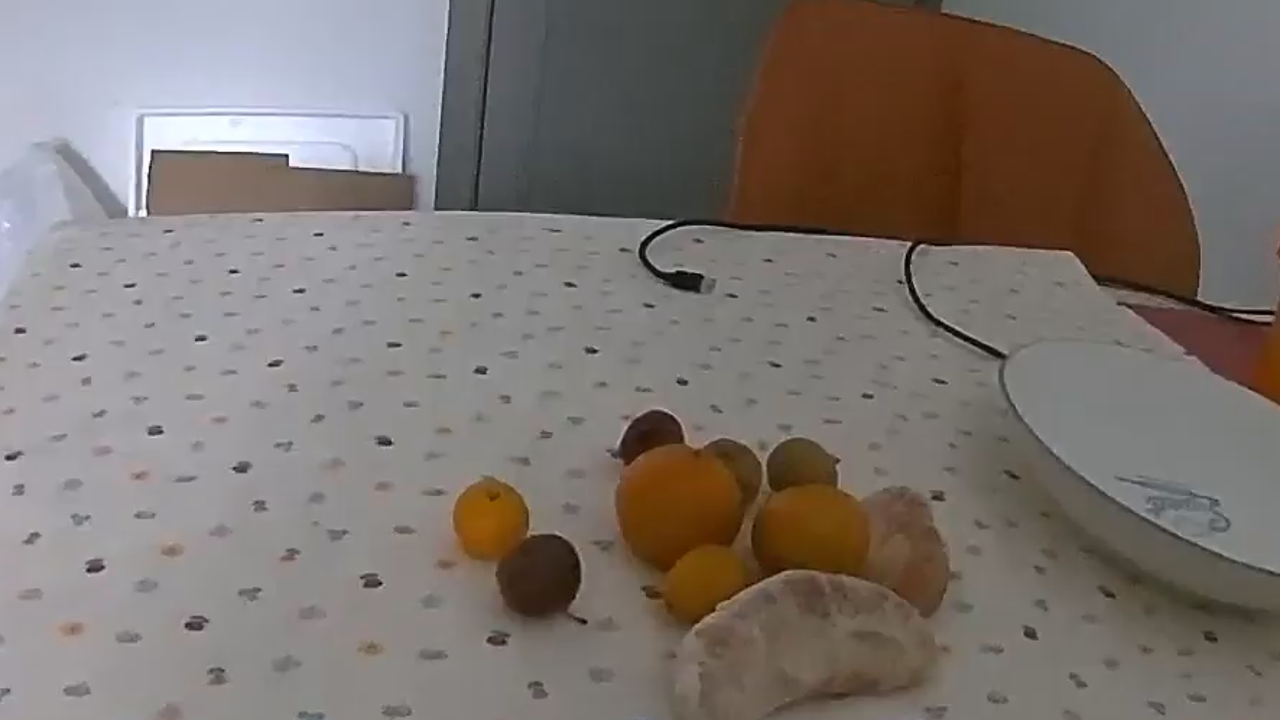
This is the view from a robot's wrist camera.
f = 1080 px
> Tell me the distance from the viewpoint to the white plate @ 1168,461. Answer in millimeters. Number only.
450
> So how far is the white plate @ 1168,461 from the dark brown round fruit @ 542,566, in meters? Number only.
0.330
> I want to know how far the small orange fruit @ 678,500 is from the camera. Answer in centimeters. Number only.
34.4
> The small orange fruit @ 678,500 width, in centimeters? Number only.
4.0
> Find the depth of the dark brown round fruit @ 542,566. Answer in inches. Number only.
12.6
